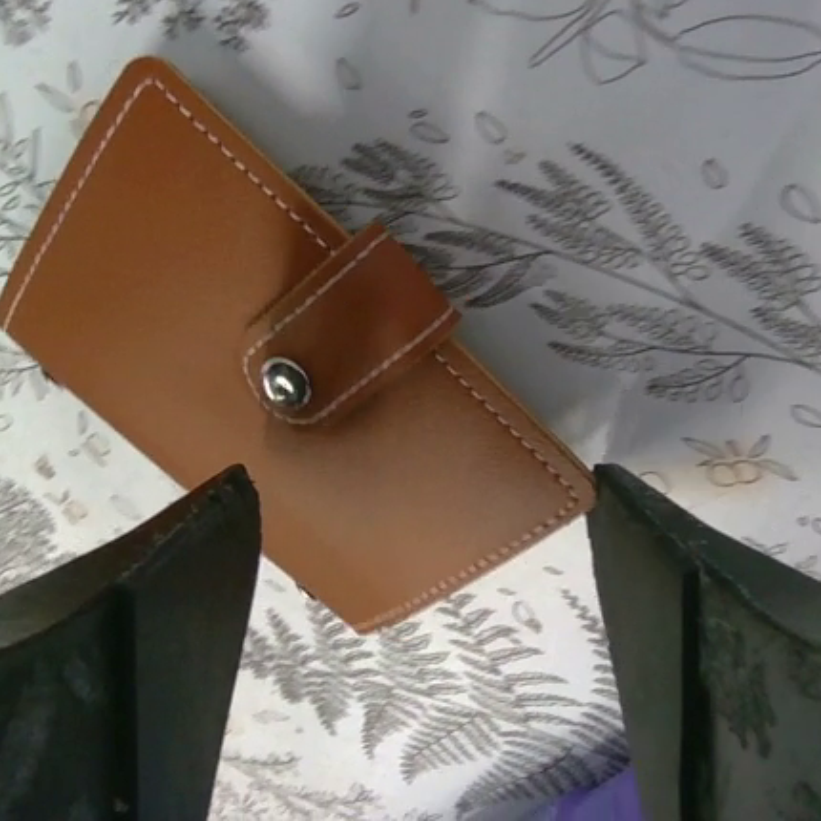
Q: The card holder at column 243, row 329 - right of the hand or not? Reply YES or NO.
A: NO
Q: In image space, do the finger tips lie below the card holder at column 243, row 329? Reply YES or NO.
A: YES.
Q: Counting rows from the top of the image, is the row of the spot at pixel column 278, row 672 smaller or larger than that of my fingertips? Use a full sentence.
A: The row number is larger for the spot at pixel column 278, row 672.
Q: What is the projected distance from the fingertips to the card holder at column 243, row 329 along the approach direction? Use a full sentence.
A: Measured along the approach axis, the fingertips are short of the card holder at column 243, row 329 by 16 millimetres.
